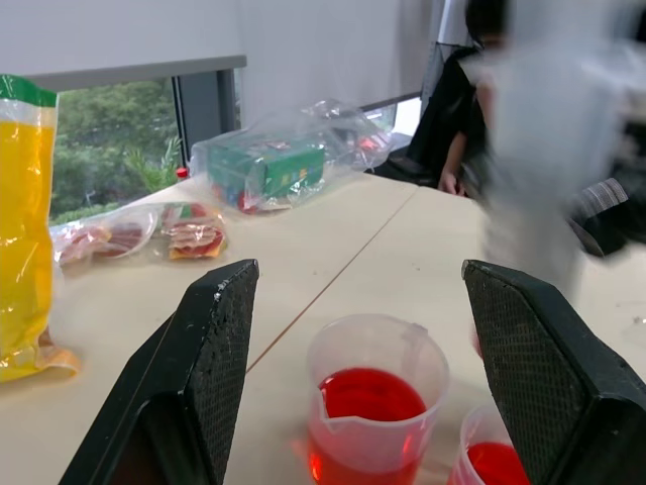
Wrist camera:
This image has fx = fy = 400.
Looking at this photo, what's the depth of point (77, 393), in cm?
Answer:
33.5 centimetres
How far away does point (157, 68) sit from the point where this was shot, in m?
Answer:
0.820 metres
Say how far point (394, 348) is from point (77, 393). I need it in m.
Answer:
0.268 metres
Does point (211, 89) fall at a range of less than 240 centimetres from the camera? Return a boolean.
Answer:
true
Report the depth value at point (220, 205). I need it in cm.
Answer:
63.9 centimetres
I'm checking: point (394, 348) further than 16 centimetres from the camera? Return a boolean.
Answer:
true
